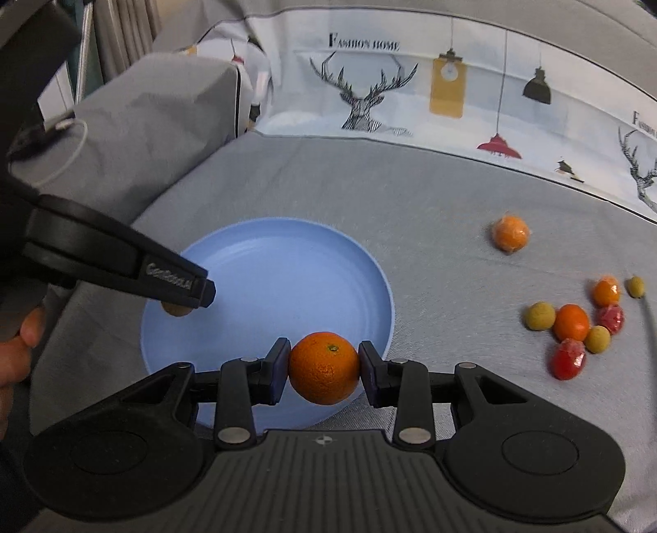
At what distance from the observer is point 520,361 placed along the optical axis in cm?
20.7

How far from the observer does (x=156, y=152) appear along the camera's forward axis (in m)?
0.30

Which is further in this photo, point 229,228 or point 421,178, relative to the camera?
point 421,178

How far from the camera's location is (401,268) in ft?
0.91

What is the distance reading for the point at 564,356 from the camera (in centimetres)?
18.7

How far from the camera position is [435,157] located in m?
0.41

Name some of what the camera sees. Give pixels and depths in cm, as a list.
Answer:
- orange (325, 368): 12.5 cm
- loose fruits (575, 324): 20.0 cm

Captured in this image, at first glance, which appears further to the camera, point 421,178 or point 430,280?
point 421,178

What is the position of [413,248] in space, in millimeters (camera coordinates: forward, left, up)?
(295, -87, 26)

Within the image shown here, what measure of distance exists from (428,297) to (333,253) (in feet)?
0.30

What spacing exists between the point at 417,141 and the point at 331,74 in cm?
20.8

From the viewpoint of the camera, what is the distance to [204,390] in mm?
85

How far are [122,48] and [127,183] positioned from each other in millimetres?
672

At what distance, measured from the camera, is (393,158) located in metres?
0.41

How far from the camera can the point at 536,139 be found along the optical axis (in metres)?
0.42

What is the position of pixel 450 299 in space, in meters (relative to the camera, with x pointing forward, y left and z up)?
(0.253, -0.109, -0.021)

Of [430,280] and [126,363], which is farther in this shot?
[430,280]

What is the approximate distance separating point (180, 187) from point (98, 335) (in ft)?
0.70
